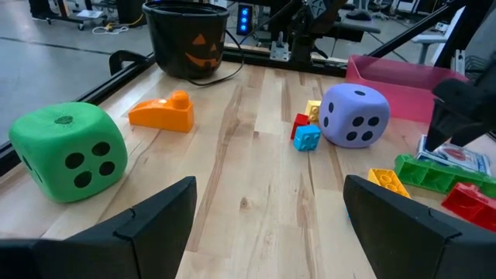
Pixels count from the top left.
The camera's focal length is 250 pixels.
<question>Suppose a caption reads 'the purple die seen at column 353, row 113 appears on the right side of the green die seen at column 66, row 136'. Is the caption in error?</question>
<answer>No.</answer>
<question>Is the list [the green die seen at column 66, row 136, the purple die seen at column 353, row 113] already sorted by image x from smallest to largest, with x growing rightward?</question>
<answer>Yes.</answer>
